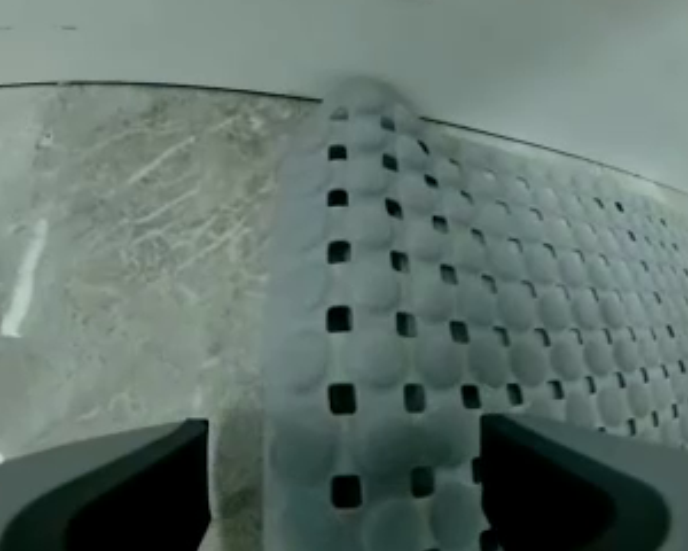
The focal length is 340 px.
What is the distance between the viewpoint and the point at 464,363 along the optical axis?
13.9 centimetres

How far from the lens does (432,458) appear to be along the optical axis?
114 millimetres

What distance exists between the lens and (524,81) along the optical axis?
19.3 cm

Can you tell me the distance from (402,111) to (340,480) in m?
0.186

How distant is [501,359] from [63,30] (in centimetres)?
27.3

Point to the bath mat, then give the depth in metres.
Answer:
[377, 366], 0.126 metres

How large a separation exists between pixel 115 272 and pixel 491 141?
0.242 m

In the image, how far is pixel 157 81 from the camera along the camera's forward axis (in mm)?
167

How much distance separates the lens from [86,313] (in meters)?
0.114

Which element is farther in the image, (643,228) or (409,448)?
(643,228)

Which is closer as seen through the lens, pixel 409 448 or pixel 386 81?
pixel 409 448

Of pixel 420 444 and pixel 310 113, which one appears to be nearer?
pixel 420 444

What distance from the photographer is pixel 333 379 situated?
0.395ft

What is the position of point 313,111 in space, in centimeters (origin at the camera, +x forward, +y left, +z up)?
(19.1, 1.9, 9.7)

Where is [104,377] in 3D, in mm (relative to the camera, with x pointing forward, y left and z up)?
(107, 84, -37)

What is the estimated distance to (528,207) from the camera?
8.00 inches

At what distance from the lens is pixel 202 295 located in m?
0.130

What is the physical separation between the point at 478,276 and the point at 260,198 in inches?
4.38
